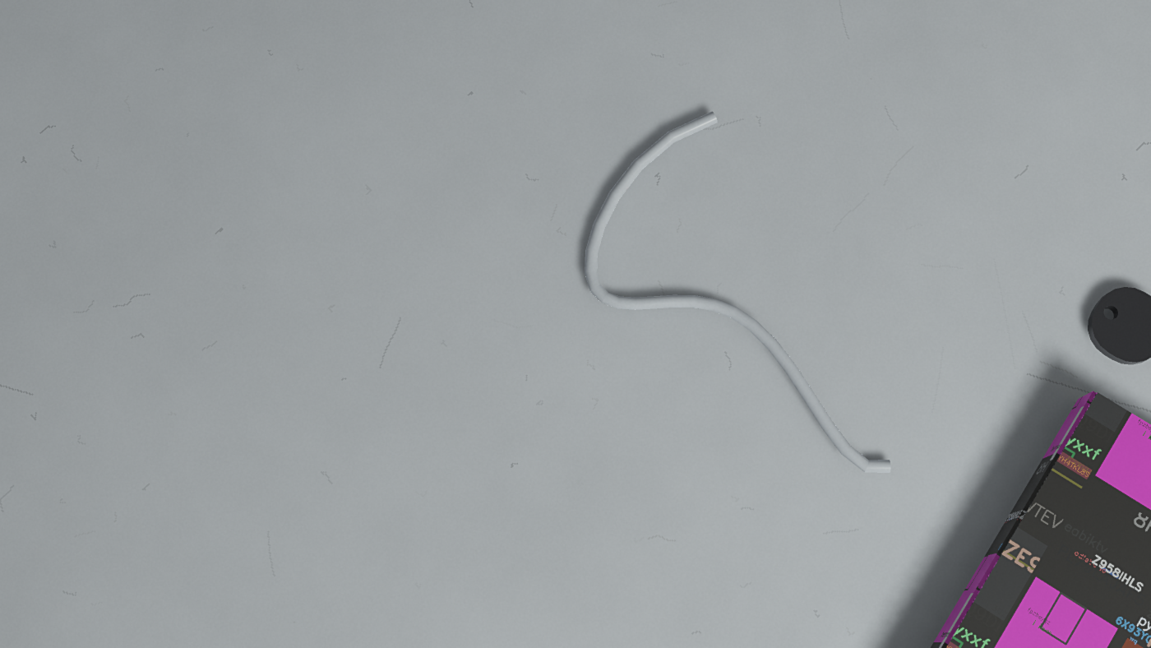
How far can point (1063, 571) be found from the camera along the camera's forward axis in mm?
397

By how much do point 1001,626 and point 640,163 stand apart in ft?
0.528

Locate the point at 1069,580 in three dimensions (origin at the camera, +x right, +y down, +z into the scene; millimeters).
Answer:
(130, 67, 397)

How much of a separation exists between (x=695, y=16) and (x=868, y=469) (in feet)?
0.468

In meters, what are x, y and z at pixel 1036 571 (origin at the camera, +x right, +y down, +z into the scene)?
(0.121, 0.065, 0.397)

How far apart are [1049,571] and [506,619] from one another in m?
0.145

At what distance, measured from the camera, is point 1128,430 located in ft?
1.327

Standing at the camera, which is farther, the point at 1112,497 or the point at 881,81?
the point at 881,81

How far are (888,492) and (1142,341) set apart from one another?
0.083 metres

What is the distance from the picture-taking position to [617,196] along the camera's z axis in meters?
0.433

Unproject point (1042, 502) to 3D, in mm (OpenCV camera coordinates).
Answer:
(124, 48, 401)

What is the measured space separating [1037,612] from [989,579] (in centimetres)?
1.5

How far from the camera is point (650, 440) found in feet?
1.381

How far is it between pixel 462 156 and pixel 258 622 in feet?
0.471

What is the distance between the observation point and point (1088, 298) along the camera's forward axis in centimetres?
42.7

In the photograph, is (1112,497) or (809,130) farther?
(809,130)

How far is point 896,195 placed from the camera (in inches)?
17.11

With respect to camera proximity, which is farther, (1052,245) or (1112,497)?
(1052,245)

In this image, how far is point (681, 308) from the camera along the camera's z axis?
0.429 metres

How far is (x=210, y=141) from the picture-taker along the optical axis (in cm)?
44.2

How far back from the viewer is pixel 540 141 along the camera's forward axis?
440 millimetres
